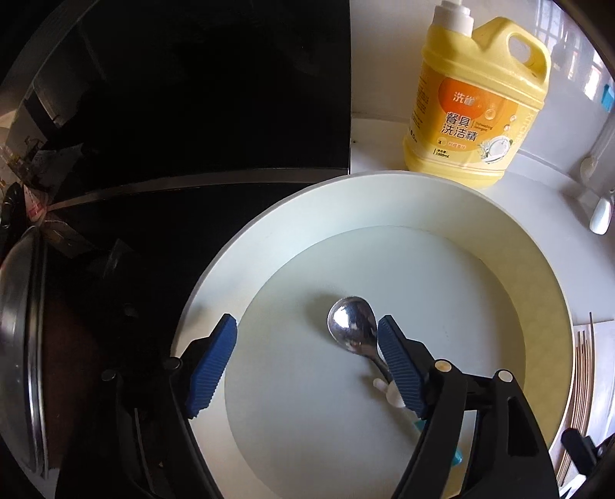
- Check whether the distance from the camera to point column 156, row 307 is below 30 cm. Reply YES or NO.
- YES
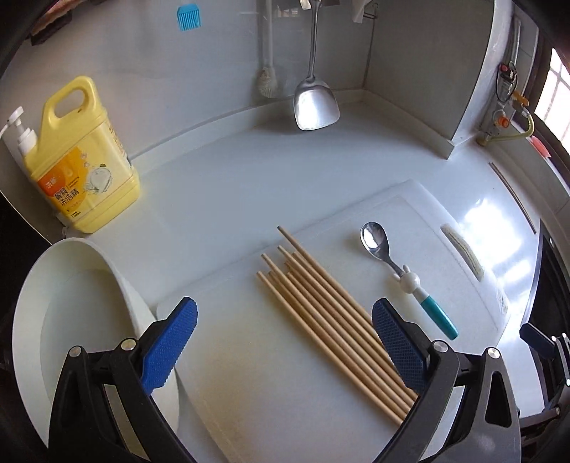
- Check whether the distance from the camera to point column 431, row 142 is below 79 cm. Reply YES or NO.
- YES
